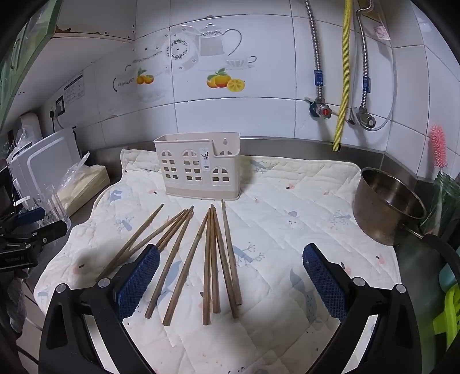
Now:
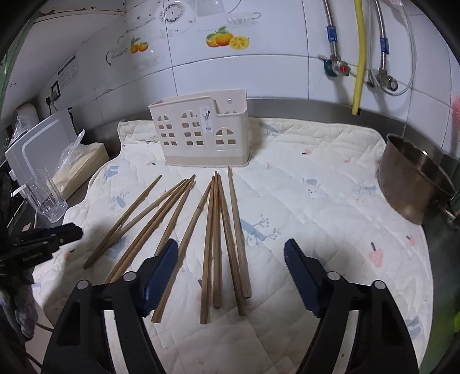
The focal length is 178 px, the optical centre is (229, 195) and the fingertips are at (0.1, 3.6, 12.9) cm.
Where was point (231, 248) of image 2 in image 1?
[225, 267]
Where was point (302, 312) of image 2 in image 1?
[281, 315]
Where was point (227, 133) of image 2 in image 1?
[222, 171]
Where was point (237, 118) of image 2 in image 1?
[231, 159]
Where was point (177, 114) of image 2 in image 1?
[179, 152]
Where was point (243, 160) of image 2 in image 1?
[235, 195]
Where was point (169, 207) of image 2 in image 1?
[172, 233]
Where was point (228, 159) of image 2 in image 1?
[222, 193]
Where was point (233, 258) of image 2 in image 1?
[227, 275]
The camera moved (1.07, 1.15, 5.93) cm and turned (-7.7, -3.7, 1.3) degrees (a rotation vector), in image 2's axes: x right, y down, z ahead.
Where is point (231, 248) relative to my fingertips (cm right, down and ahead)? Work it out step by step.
Same point in image 1: (225, 267)
Lens distortion: small
With the camera's turn undone = (225, 267) rotated by (7.7, 3.7, -1.3) degrees = (238, 240)
Shift in y = 240 - 248 = -8 px, too small to triangulate
Depth by eye ~ 20.6 cm
Right of the camera ~ 0.3 cm
Down from the camera ~ 6.3 cm
From the fingertips = (right, down, depth) - fingertips = (0.3, 6.3, 20.6) - (0.1, 3.6, 12.9) = (0.2, 2.7, 7.7) cm
Between the fingers? no
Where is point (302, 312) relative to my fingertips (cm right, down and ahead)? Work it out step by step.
Same point in image 1: (281, 315)
Lens distortion: too large to triangulate
Depth by eye ~ 13.6 cm
Right of the camera ~ 7.2 cm
Down from the camera ~ 11.5 cm
From the fingertips = (right, down, depth) - fingertips = (7.2, 11.5, 13.6) - (0.1, 3.6, 12.9) = (7.1, 7.9, 0.7) cm
Between the fingers? no
